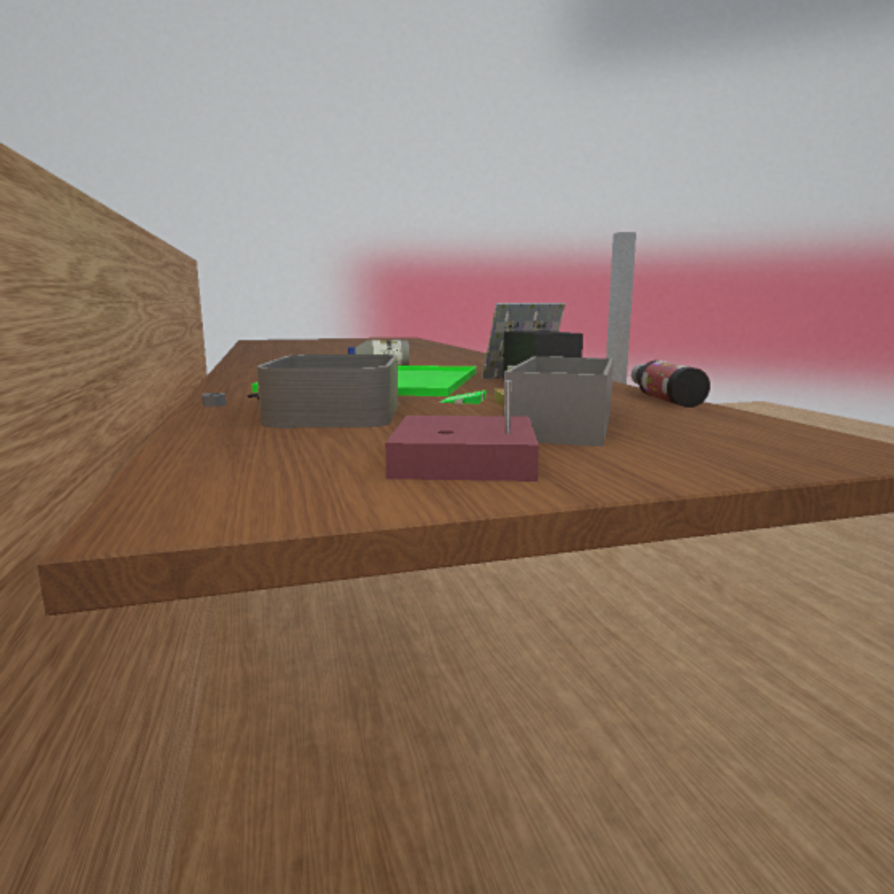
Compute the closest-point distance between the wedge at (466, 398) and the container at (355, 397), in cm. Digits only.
5.2
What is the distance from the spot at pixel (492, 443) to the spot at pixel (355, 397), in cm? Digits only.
22.8
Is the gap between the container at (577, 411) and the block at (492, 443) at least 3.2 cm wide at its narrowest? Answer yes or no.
no
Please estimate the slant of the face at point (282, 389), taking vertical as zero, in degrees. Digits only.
0
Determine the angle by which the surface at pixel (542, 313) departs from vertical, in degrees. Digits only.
22
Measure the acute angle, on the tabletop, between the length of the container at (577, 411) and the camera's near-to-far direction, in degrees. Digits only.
17
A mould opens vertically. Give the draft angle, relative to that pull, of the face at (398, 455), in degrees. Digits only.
0
